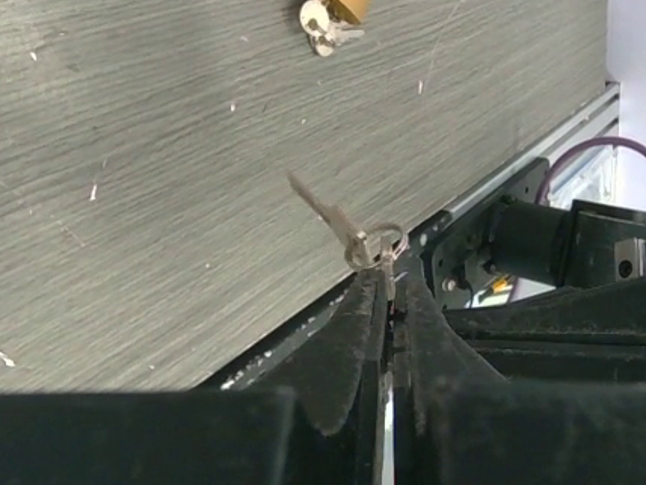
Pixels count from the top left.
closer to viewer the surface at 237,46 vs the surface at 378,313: surface at 378,313
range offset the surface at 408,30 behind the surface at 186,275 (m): 0.086
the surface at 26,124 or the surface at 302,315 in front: surface at 26,124
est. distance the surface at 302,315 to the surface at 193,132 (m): 0.136
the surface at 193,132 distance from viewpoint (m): 0.306
